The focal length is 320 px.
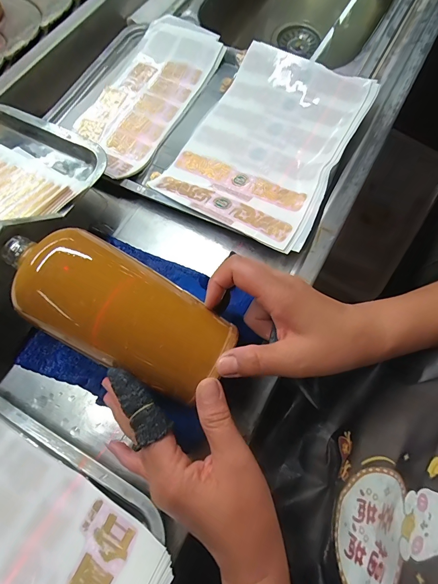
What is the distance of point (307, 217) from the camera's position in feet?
1.17

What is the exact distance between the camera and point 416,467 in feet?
0.70

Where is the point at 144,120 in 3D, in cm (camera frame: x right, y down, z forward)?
(-10.3, -23.8, 44.0)

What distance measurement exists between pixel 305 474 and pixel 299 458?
1.5 cm

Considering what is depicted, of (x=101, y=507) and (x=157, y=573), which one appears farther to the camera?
(x=101, y=507)

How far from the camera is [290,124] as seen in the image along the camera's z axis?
43.2 centimetres

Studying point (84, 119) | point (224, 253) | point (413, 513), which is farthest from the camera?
point (84, 119)

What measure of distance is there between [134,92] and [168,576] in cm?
55.5

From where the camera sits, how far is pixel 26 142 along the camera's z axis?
377 mm

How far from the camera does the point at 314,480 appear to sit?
29.3cm

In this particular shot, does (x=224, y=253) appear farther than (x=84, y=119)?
No

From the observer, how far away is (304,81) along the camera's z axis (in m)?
0.46

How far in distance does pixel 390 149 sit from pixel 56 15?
939 millimetres

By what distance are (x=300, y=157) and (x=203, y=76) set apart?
0.687 feet

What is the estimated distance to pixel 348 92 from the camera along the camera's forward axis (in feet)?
1.43

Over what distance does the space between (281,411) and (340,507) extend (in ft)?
0.32

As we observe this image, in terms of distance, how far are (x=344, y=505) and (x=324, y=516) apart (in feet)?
0.14

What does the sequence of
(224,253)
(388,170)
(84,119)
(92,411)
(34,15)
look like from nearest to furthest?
1. (92,411)
2. (224,253)
3. (84,119)
4. (34,15)
5. (388,170)

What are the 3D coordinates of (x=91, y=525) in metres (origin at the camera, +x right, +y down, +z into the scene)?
(-0.108, 0.197, 0.268)

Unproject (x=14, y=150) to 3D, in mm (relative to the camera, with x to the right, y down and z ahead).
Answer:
(-240, -166, 372)

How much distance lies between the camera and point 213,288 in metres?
0.25

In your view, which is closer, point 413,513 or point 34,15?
point 413,513

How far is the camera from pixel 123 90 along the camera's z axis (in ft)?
1.50
